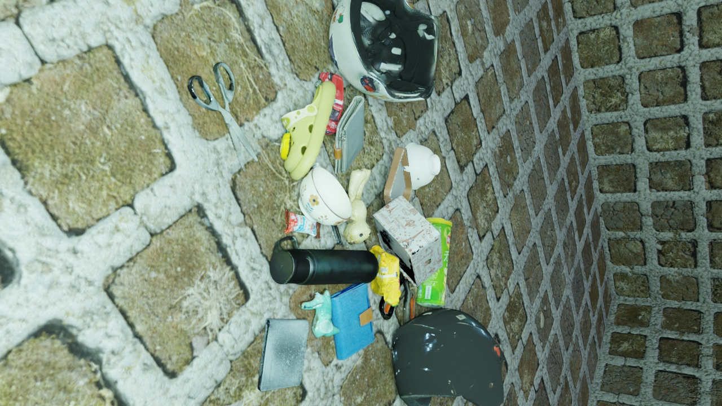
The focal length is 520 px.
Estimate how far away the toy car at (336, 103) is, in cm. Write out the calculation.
Edge pixels: (327, 72), (334, 133)
Actual span across the line of sight ≈ 12.0 cm
Span in the image = √((334 - 327)² + (133 - 72)²) = 61 px
Depth = focal length · actual span / span in the image = 520 · 12.0 / 61 = 102.3 cm
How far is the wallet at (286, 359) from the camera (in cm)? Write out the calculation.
Edge pixels: (288, 319), (278, 388)
Actual span across the line of sight ≈ 12.3 cm
Span in the image = √((288 - 278)² + (388 - 319)²) = 70 px
Depth = focal length · actual span / span in the image = 520 · 12.3 / 70 = 91.4 cm
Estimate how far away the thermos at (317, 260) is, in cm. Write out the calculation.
Edge pixels: (270, 259), (378, 263)
Actual span across the line of sight ≈ 20.3 cm
Span in the image = √((378 - 270)² + (263 - 259)²) = 108 px
Depth = focal length · actual span / span in the image = 520 · 20.3 / 108 = 97.7 cm
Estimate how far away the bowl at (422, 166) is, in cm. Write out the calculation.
Edge pixels: (415, 142), (415, 189)
Actual span across the line of sight ≈ 11.6 cm
Span in the image = 189 - 142 = 47 px
Depth = focal length · actual span / span in the image = 520 · 11.6 / 47 = 128.3 cm
